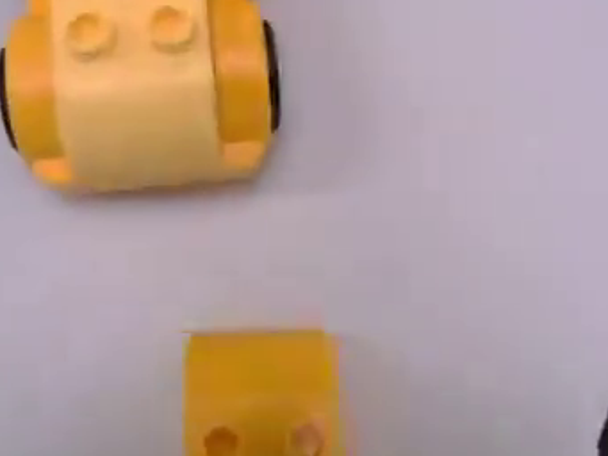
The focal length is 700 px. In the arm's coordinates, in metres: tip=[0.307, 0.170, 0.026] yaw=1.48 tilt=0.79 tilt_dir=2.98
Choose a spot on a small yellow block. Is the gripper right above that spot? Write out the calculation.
Small yellow block: at (264, 385)
Spot straight below the gripper: (261, 423)
Gap right in the picture ~ 0.000 m
Gap up in the picture ~ 0.007 m
Picture right, in the arm's axes = (cos(yaw), sin(yaw)) = (cos(1.48), sin(1.48)) = (0.091, 0.996)
Picture up, in the arm's axes = (-sin(yaw), cos(yaw)) = (-0.996, 0.091)
Move = gap right * picture right + gap up * picture up = 0.000 * (0.091, 0.996) + 0.007 * (-0.996, 0.091) = (-0.007, 0.001) m
New position = tip + move = (0.307, 0.170) + (-0.007, 0.001) = (0.300, 0.171) m
Length of the move = sqrt((-0.007)**2 + 0.001**2) = 0.007 m
Lined up (within 0.02 m)? 0.007 < 0.02, so yes
